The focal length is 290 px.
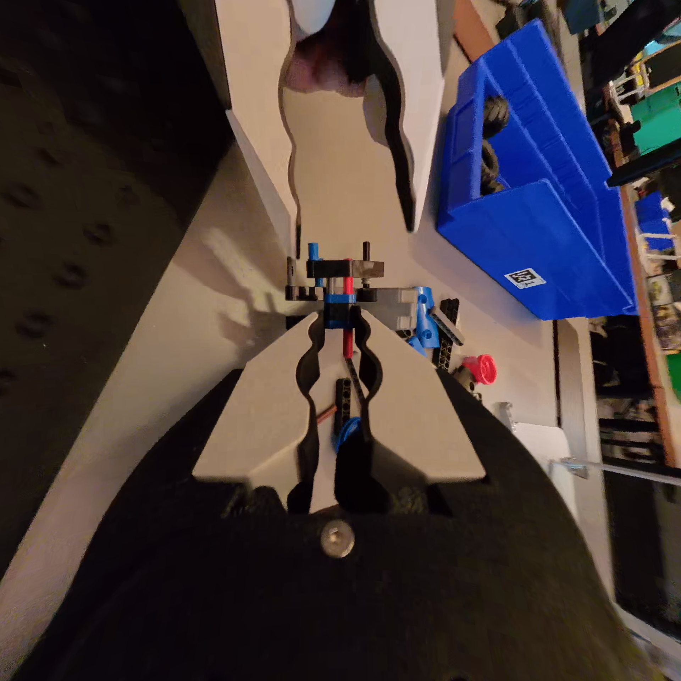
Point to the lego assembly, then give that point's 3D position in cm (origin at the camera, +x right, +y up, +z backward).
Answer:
(341, 280), at (0.0, 3.0, -14.0)

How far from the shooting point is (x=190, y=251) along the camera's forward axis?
0.159 meters

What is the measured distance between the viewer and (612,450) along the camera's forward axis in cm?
262.8

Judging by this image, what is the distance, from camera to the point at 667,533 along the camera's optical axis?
92.4cm

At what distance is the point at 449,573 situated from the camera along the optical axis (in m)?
0.045

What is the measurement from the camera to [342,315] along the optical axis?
137 millimetres

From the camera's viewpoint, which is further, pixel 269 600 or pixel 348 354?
pixel 348 354

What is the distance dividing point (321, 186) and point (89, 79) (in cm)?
13.6

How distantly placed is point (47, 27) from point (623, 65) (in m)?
2.624

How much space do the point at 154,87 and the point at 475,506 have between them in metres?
0.216

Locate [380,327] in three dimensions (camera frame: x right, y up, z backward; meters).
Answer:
(0.016, 0.005, -0.117)

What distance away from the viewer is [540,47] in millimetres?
296

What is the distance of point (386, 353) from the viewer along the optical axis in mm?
101

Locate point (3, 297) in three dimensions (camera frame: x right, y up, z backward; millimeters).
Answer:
(-119, 15, -101)

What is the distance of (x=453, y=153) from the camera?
295mm

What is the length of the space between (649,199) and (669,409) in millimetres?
1278

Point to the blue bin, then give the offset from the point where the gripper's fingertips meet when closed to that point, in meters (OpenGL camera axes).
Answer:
(534, 228), offset (0.178, 0.088, -0.110)

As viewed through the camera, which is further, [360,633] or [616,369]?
[616,369]

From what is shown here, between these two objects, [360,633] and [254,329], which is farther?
[254,329]
